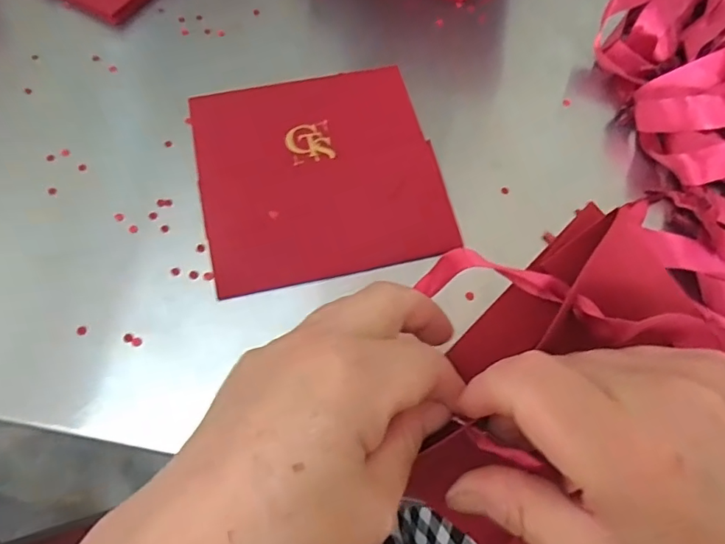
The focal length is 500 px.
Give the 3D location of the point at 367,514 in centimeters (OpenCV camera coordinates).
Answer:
(0.1, 7.6, 15.7)

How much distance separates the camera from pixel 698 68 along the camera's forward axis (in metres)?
0.322

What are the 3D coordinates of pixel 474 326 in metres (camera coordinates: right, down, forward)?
(0.048, 0.024, 0.217)

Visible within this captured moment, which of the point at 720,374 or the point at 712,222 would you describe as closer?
the point at 720,374

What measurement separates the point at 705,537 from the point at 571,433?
0.041m

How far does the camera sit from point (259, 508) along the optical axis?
0.472ft

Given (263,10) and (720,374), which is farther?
(263,10)

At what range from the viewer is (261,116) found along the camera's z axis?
1.045 ft

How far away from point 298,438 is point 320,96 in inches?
9.56

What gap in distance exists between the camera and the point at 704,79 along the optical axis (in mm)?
321

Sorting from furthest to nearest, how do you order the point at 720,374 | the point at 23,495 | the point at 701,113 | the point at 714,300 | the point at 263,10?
1. the point at 23,495
2. the point at 263,10
3. the point at 701,113
4. the point at 714,300
5. the point at 720,374

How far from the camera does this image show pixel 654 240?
0.285m

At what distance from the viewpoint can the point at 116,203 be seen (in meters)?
0.296

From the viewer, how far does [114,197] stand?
298mm

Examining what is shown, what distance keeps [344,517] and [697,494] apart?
0.318ft

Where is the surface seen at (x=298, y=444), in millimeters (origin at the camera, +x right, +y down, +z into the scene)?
(-19, 50, 148)

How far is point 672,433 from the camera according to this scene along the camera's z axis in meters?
0.139

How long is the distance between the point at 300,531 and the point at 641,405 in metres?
0.105

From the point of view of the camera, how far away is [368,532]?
6.13 inches

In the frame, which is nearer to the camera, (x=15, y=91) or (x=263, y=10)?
(x=15, y=91)

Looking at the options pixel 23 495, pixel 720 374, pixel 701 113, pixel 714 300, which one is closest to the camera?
pixel 720 374

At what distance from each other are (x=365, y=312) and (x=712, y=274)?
0.681 feet

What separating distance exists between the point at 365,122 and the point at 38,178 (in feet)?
0.659
